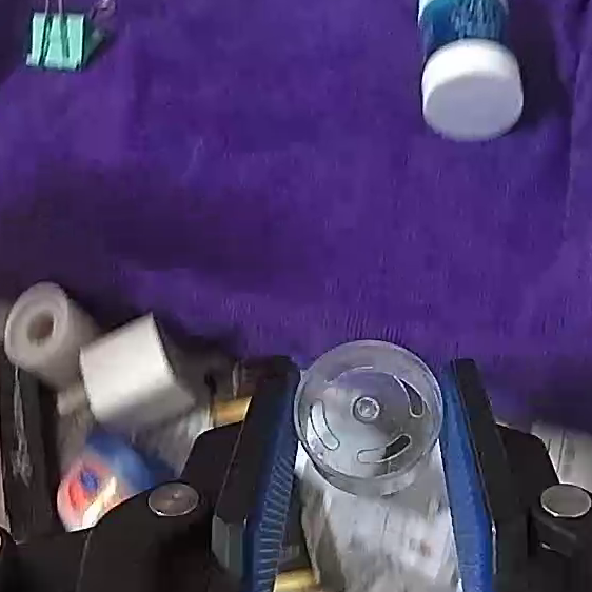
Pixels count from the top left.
Scanning the image from right to left, is the white cap seen at <471, 82> passed before the white roll seen at <43, 339>? Format: JSON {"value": "yes"}
Suppose I flip the picture like a mirror. Where does the white cap seen at <471, 82> land relative to the white roll seen at <43, 339>: left or right? Format: JSON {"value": "left"}
